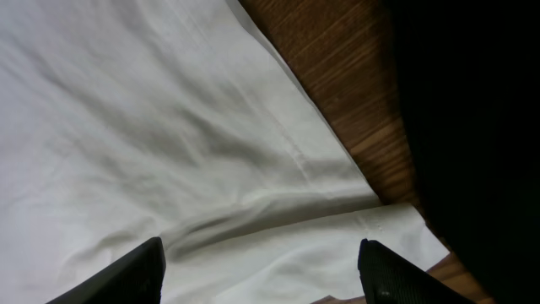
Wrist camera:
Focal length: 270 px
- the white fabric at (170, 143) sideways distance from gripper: 6 centimeters left
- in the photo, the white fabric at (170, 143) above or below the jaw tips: above
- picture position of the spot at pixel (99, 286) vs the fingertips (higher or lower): lower
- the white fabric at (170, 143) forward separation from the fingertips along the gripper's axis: 9 centimeters
